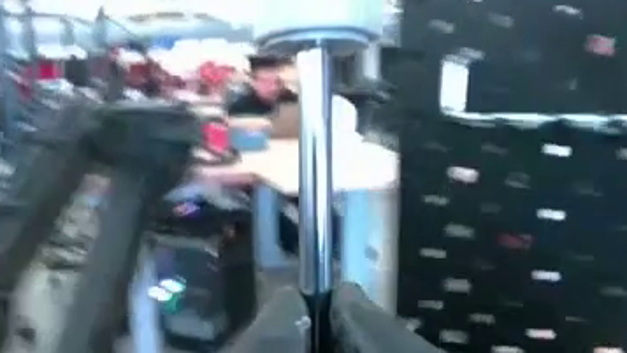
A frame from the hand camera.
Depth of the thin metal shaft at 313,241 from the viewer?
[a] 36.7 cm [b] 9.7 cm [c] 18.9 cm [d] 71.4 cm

b

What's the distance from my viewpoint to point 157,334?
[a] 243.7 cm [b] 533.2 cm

a

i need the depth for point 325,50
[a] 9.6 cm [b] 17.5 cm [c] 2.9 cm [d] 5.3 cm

a

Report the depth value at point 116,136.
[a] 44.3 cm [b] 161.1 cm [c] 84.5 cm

a

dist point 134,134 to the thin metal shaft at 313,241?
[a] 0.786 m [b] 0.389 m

b

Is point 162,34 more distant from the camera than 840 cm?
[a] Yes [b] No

b

